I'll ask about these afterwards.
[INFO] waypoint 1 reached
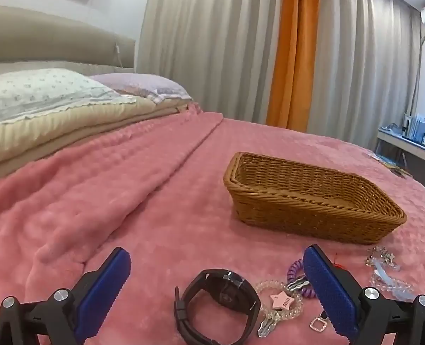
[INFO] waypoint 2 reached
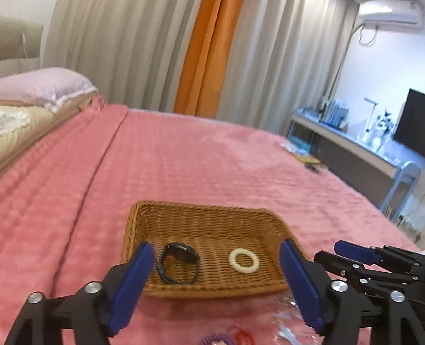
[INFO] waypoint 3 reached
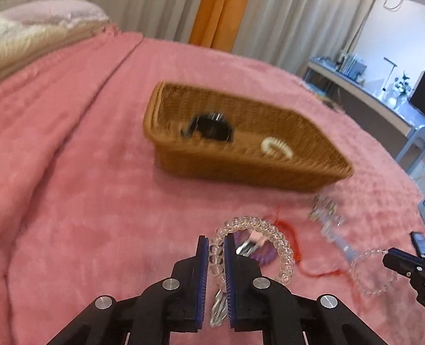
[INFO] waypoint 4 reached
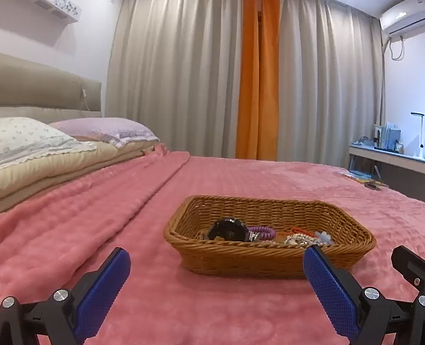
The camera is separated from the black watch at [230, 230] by 29.9 cm.
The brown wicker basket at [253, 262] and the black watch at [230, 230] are 7.1 cm apart.
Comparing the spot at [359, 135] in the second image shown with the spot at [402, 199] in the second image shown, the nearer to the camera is the spot at [402, 199] in the second image shown.
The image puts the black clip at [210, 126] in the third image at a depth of 27.1 cm.
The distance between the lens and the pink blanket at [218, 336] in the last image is 15.8 cm.
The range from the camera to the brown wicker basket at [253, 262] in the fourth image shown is 23.6 cm.
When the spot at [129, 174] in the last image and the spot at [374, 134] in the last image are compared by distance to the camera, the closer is the spot at [129, 174] in the last image.
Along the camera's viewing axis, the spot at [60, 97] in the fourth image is 107.1 cm out.
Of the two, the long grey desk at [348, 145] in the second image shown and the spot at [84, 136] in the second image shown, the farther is the long grey desk at [348, 145] in the second image shown.
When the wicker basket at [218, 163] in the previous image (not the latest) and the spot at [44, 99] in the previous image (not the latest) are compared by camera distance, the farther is the spot at [44, 99] in the previous image (not the latest).
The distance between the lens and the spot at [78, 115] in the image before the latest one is 26.8 cm.
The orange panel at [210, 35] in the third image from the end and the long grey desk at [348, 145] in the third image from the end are 152.3 cm apart.
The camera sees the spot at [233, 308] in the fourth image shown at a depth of 19.7 cm.
